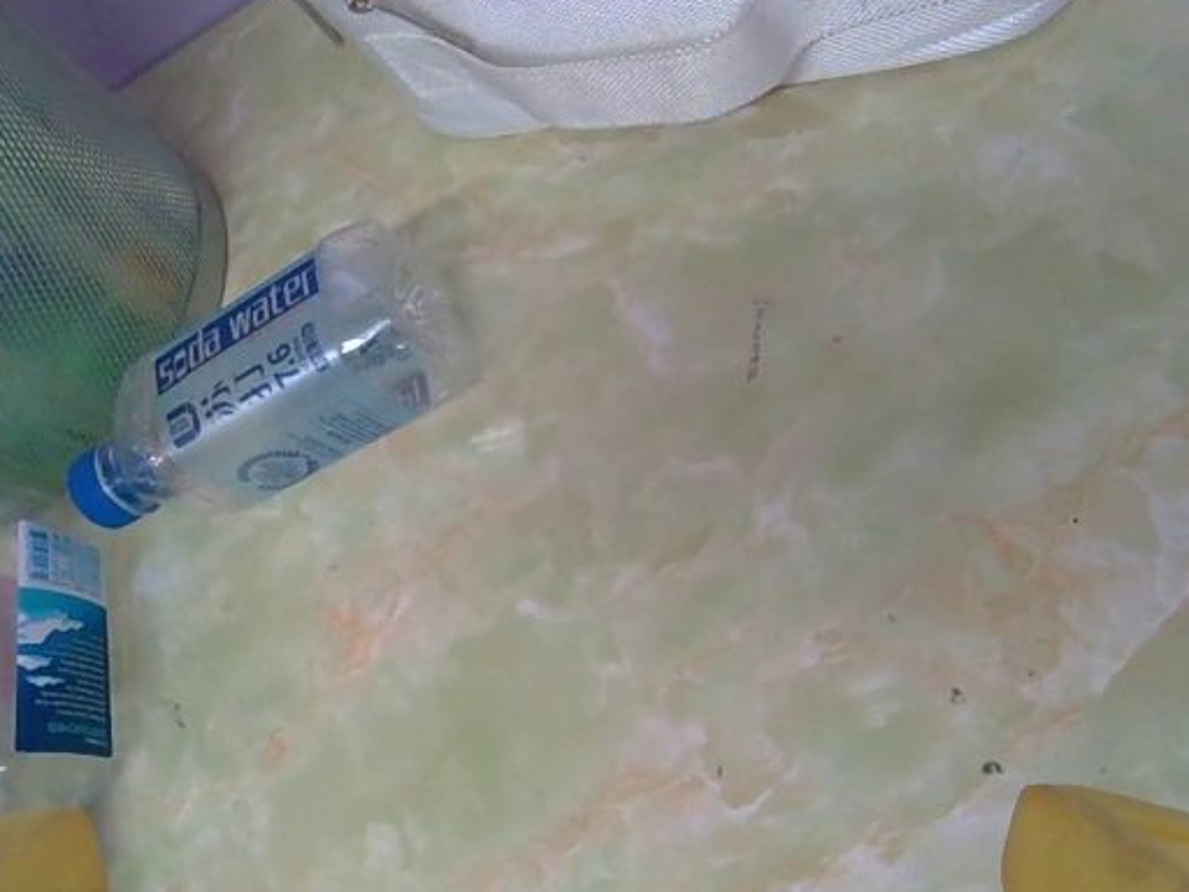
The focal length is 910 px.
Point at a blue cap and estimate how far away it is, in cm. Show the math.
Pixel: (91, 493)
Opposite edges: (76, 457), (123, 527)
Size in the image = sqrt((123 - 76)^2 + (527 - 457)^2) = 84 px
True size ≈ 3.1 cm
Distance = focal length * true size / size in the image = 910 * 3.1 / 84 = 33.6 cm
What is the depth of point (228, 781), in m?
0.32
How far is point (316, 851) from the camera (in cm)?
29.5
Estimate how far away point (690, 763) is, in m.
0.25
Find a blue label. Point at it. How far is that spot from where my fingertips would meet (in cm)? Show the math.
Where the fingertips would meet: pixel (550, 843), depth ≈ 9.3 cm
Blue label: pixel (59, 593), depth ≈ 34.6 cm
Forward = object depth - fingertip depth = 34.6 - 9.3 = 25.3 cm
Right of the fingertips ≈ -18.4 cm
Down from the fingertips ≈ 0.4 cm
Straight-line distance = sqrt(forward^2 + right^2 + down^2) = sqrt(25.3^2 + (-18.4)^2 + 0.4^2) = 31.3 cm
